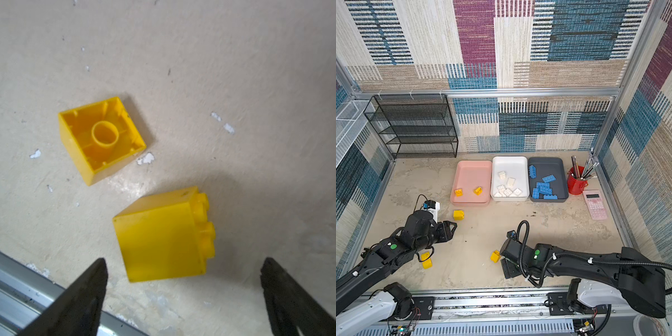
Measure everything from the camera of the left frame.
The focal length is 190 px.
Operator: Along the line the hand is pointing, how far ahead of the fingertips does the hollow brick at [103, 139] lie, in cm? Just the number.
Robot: 3.4
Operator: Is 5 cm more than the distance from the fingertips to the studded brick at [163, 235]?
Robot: Yes
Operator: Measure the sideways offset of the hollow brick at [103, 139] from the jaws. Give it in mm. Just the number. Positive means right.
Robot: -42
